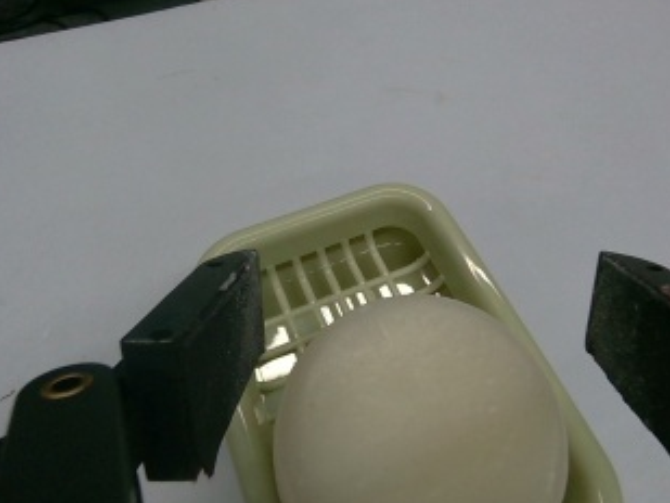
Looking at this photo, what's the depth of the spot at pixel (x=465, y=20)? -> Maybe 258 millimetres.
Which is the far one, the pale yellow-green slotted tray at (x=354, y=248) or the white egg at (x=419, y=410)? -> My answer is the pale yellow-green slotted tray.
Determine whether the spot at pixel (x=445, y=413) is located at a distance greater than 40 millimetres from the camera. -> Yes.
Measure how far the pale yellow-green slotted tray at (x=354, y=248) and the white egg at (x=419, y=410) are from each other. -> It comes to 72 millimetres.
